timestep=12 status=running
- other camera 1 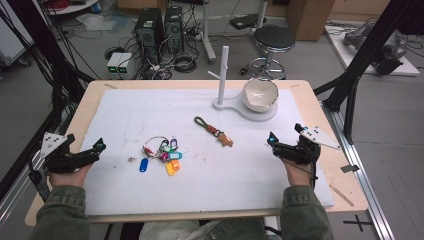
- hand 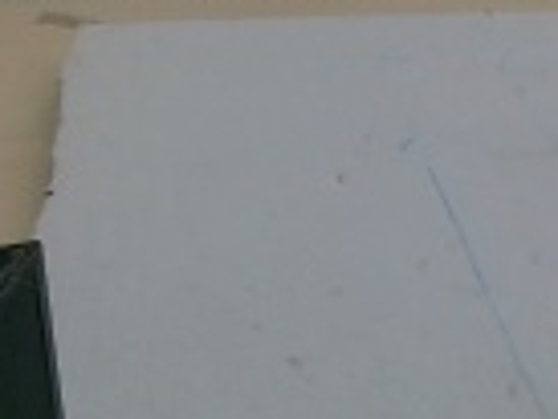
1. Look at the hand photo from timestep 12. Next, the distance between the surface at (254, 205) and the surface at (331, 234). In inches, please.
They're about 1.2 inches apart.
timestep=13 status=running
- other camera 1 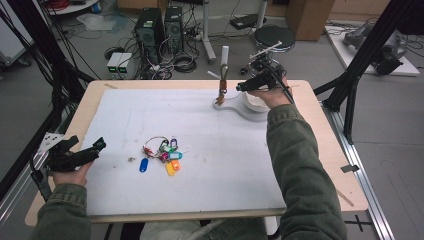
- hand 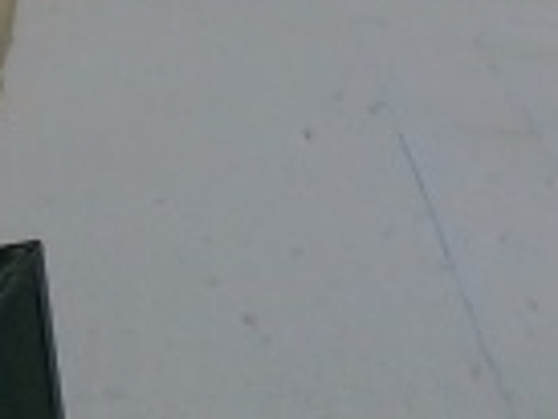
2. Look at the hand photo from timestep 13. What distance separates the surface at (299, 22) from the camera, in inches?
It's roughly 14.2 inches from the lens.
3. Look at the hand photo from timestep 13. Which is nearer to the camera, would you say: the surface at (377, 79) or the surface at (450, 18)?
The surface at (377, 79), I think.
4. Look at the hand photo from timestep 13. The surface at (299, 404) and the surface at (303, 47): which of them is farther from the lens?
The surface at (303, 47) is the farther one.
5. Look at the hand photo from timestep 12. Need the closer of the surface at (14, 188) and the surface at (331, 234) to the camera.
The surface at (331, 234) is the nearer one.
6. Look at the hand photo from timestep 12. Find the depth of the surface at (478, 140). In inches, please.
13.0 inches from the camera.
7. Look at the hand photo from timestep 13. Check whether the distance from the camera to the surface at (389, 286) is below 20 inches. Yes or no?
yes
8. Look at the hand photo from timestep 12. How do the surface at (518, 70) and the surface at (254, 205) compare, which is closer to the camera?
The nearer one is the surface at (254, 205).
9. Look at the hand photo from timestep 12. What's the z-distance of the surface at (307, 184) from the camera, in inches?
About 12.0 inches.
